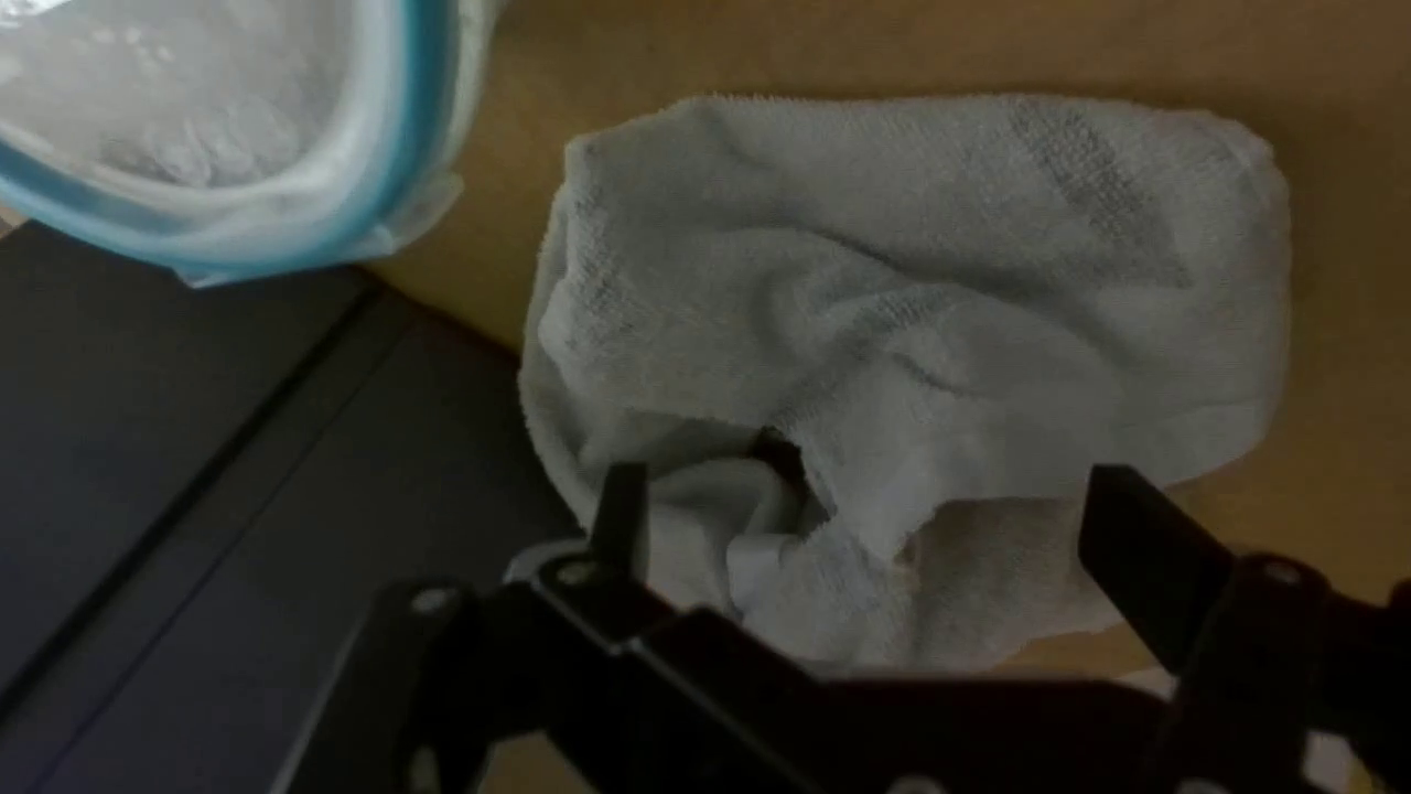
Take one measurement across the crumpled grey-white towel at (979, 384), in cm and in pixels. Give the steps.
True span ~ 19.0 cm
Opposite edges: (518, 384), (1283, 384)
Span in pixels = 1283 - 518 = 765 px
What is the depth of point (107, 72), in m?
0.146
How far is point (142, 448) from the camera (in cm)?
21.7
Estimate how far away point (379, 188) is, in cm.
13.2
